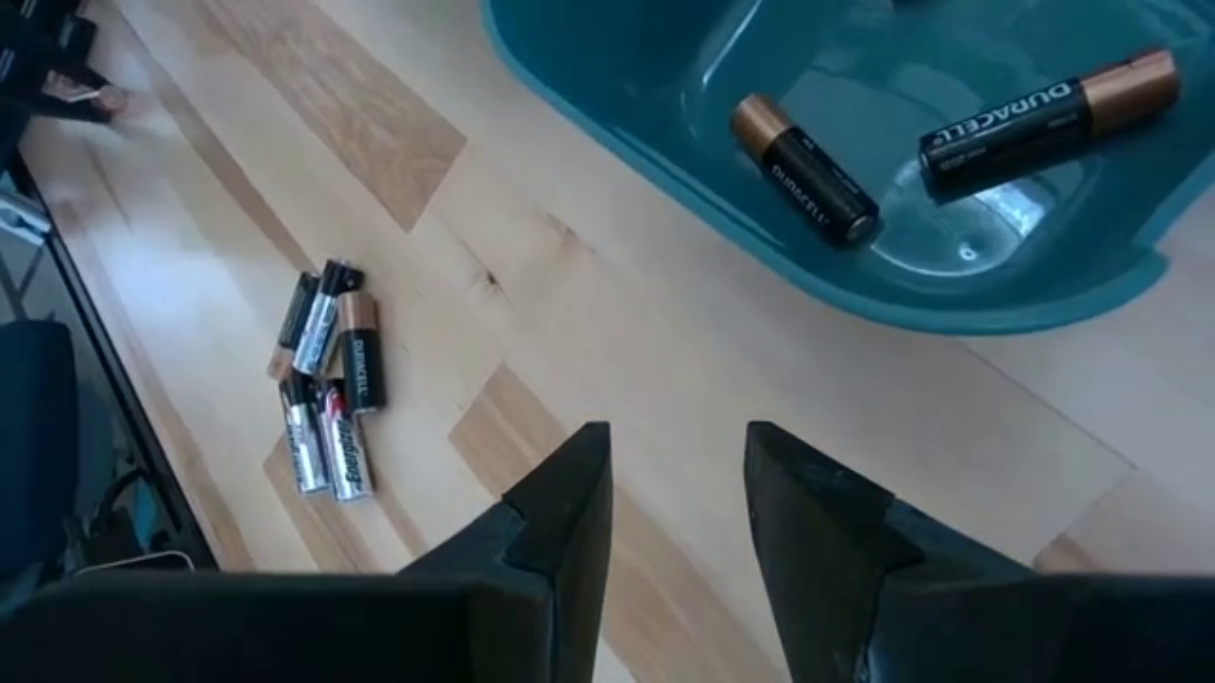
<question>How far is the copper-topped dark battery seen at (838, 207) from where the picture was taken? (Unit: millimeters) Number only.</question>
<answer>157</answer>
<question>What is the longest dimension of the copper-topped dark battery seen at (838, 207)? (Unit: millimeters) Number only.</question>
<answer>51</answer>
